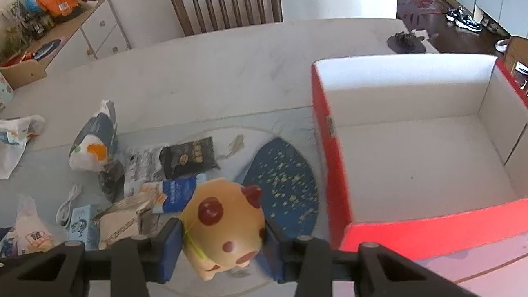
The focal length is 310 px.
[INFO] the dark packet at (194, 157) span: 70 millimetres
[INFO] measured depth of the dark packet at (194, 157): 389 millimetres
[INFO] object width the dark packet at (194, 157): 43 millimetres
